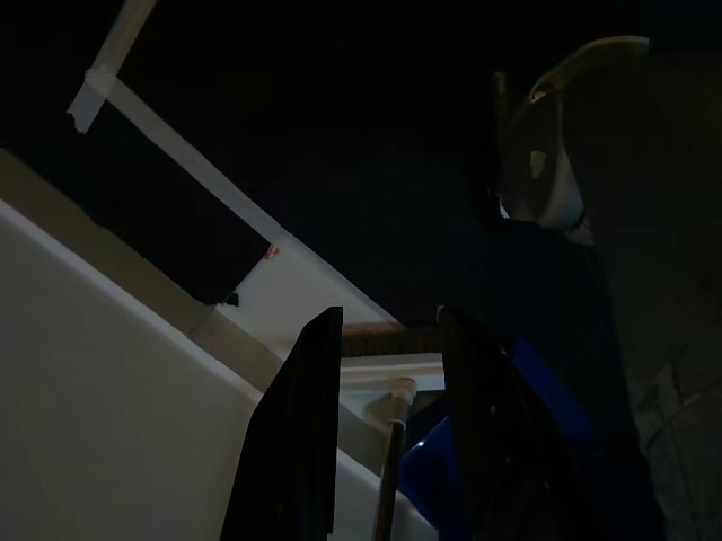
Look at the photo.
From this vantage point, how far off is pixel x=228, y=218? Tell me briefly. Answer: 25.4 inches from the camera.
From this vantage point, how far off is pixel x=256, y=328? Tell me briefly. Answer: 28.2 inches from the camera.
From this vantage point, how far off is pixel x=169, y=346? Tell me briefly. Answer: 24.6 inches from the camera.
From this vantage point, how far off is pixel x=177, y=319? Tell me briefly. Answer: 26.0 inches from the camera.
From this vantage point, how far off is pixel x=298, y=249? Tell me briefly. Answer: 26.1 inches from the camera.
From this vantage point, how far off is pixel x=200, y=192? Tell me briefly. Answer: 24.8 inches from the camera.
